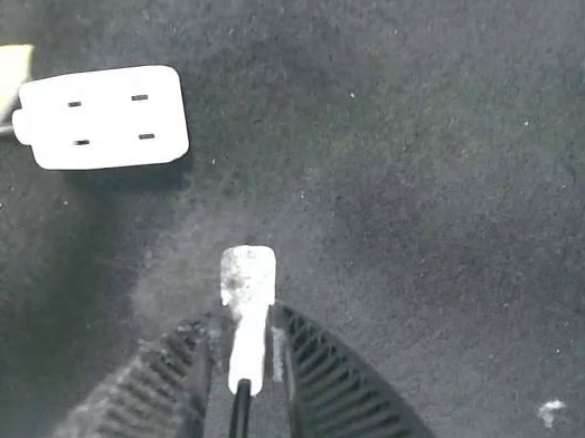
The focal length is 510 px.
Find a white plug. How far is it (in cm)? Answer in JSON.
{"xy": [112, 117], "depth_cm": 17.1}
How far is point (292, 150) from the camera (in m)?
0.184
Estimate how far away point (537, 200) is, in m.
0.188
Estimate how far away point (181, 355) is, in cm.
11.0
